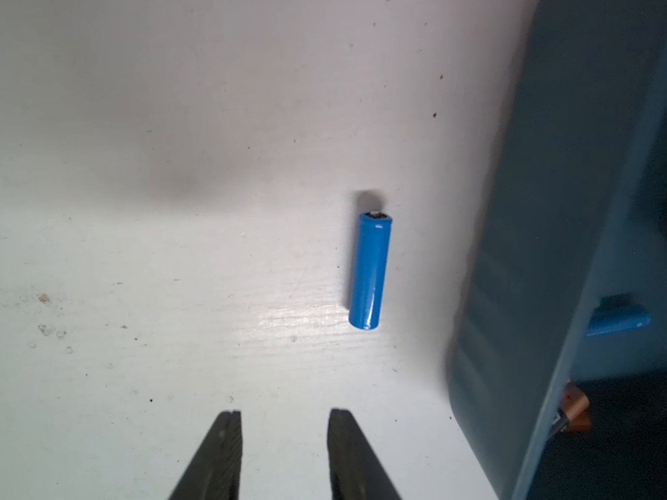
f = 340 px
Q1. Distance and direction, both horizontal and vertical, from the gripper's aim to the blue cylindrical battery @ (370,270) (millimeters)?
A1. 34 mm to the right, then 12 mm up

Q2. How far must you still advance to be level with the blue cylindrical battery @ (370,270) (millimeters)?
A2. around 57 mm

